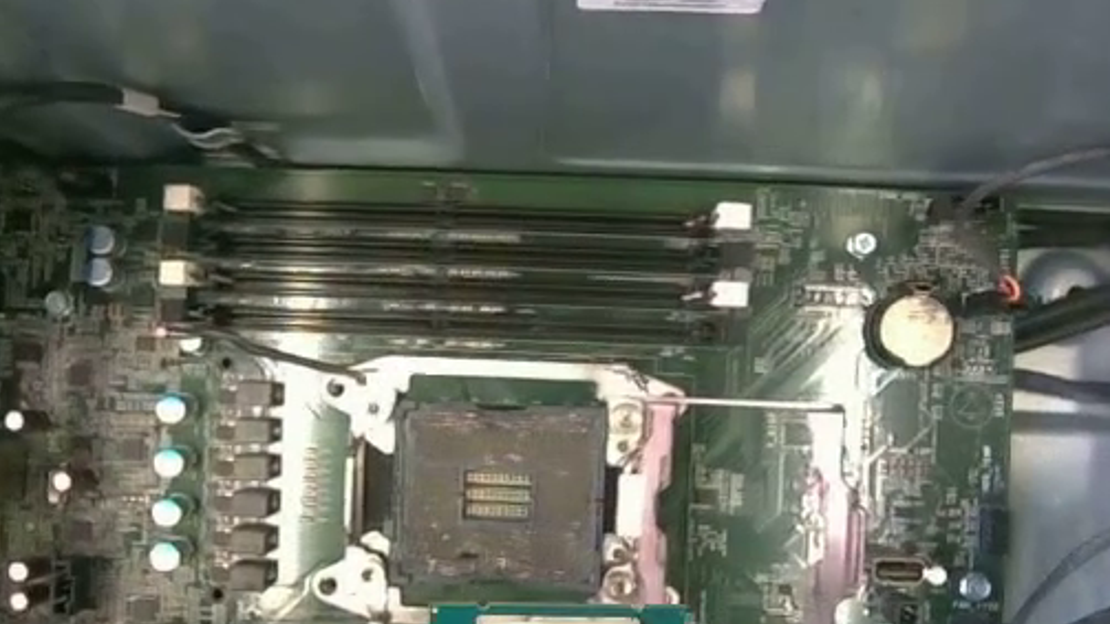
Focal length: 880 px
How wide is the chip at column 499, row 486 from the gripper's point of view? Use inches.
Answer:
2.3 in
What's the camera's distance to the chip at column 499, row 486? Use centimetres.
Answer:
24.5 cm
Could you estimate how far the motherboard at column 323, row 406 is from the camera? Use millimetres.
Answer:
249 mm
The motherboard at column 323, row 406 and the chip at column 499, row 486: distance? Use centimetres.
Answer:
5.5 cm
